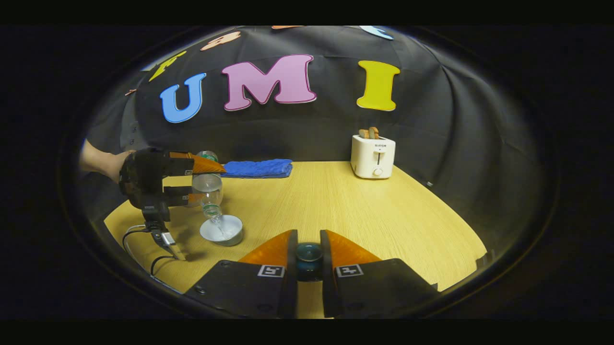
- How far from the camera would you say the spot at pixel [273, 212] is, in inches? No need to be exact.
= 15
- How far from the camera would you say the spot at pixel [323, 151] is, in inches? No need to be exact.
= 28
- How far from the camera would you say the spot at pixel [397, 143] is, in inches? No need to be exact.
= 25
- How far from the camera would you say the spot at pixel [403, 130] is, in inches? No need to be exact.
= 23
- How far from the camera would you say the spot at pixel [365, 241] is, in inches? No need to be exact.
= 10
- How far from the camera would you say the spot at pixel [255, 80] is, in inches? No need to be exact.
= 19
